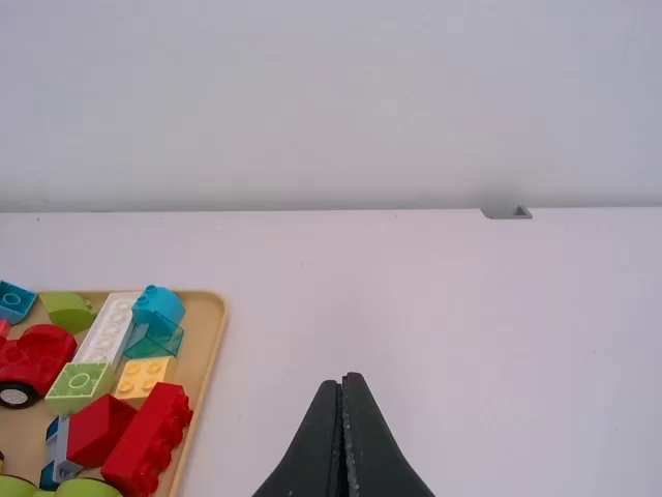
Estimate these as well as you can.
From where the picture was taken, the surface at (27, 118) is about 517 millimeters away.
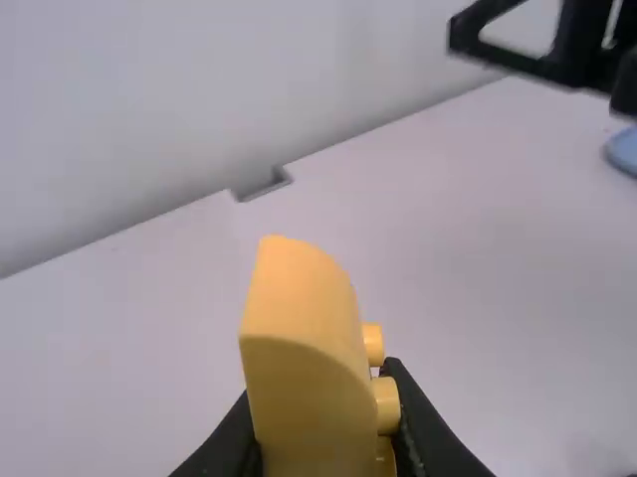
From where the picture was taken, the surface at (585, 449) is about 256 millimeters away.
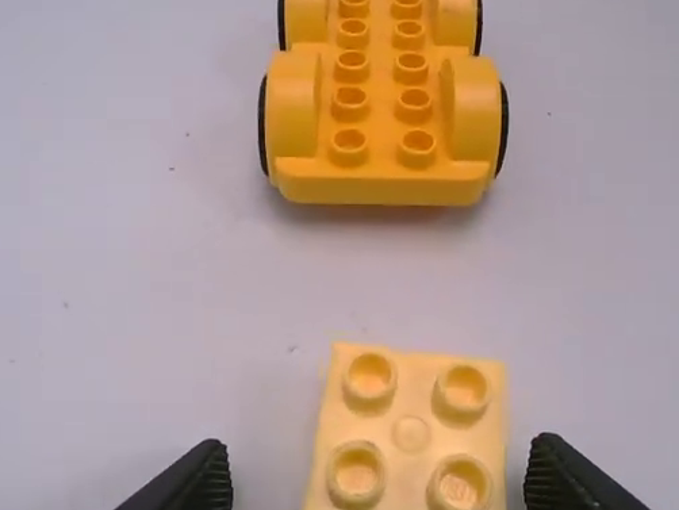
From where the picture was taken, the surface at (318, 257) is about 134 millimeters away.
